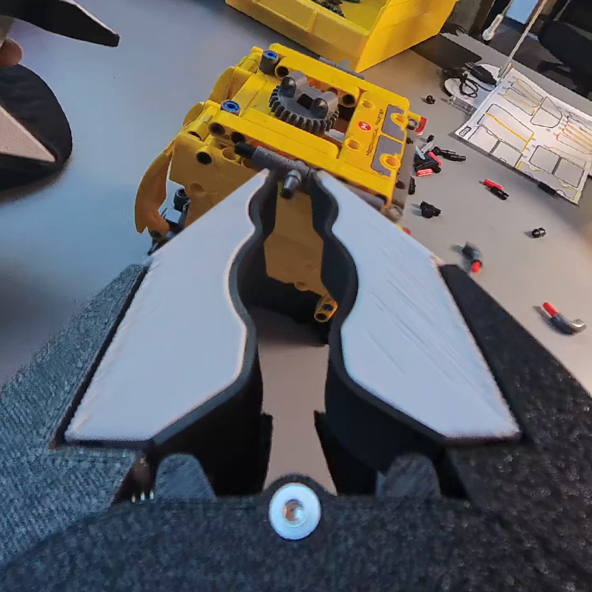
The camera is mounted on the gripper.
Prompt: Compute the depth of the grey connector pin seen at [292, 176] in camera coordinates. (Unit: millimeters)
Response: 148

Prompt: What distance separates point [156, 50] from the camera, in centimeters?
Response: 37.8

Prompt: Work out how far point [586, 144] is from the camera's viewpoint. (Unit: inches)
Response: 18.5

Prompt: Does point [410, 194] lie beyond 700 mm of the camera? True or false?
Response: false

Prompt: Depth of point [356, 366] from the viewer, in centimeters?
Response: 7.6

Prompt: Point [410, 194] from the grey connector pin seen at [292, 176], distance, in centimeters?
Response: 21.9

